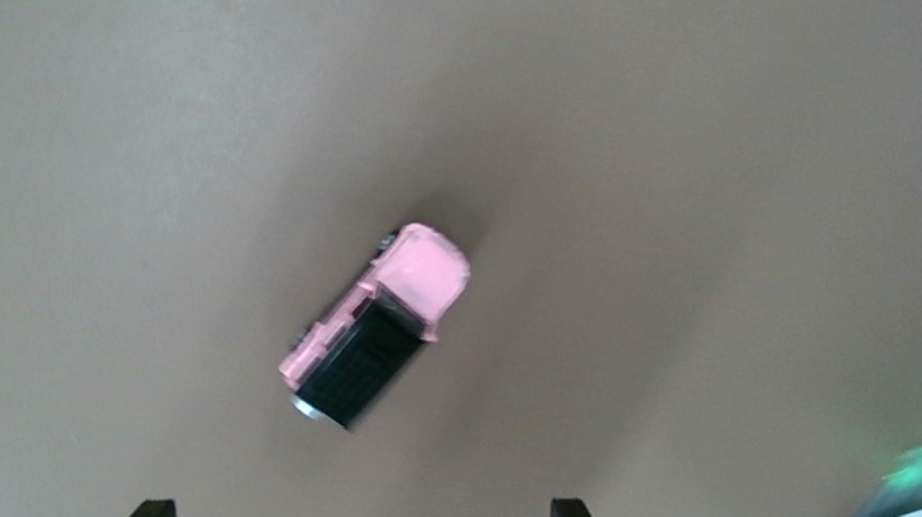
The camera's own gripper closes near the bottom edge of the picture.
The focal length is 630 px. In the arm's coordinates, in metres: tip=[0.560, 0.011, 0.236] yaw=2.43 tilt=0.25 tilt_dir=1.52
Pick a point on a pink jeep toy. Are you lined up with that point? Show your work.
Pink jeep toy: pixel (376, 325)
Going straight down, the gripper lands at: (328, 269)
Offset right in the image ≈ 0.024 m
Offset up in the image ≈ -0.020 m
Image right, in the arm's axes = (cos(yaw), sin(yaw)) = (cos(2.43), sin(2.43)) = (-0.757, 0.653)
Image up, in the arm's axes = (-sin(yaw), cos(yaw)) = (-0.653, -0.757)
Move = offset right · image right + offset up · image up = 0.024 · (-0.757, 0.653) + (-0.020) · (-0.653, -0.757) = (-0.005, 0.031) m
Target = tip + move = (0.560, 0.011) + (-0.005, 0.031) = (0.555, 0.042) m
Length of the move = √((-0.005)² + 0.031²) = 0.031 m
Lined up (within 0.02 m)? 0.031 ≥ 0.02, so no
